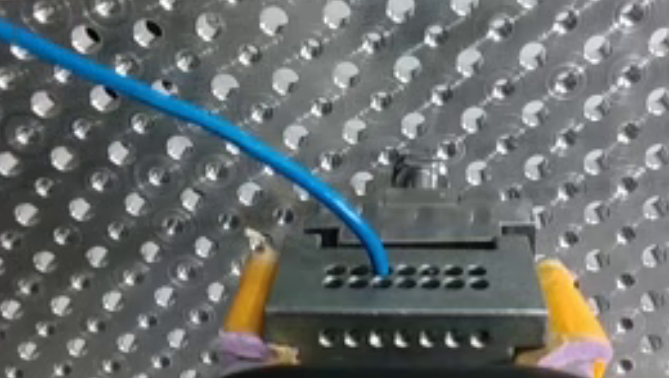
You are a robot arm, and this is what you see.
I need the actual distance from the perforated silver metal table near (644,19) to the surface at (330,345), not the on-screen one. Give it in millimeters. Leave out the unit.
168
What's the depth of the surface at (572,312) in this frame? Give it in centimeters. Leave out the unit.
11.9
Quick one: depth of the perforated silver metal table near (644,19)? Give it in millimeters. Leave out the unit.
231
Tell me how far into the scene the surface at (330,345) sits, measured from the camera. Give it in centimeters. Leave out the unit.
11.6
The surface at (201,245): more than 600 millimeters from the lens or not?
No.
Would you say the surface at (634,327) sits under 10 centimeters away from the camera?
No.
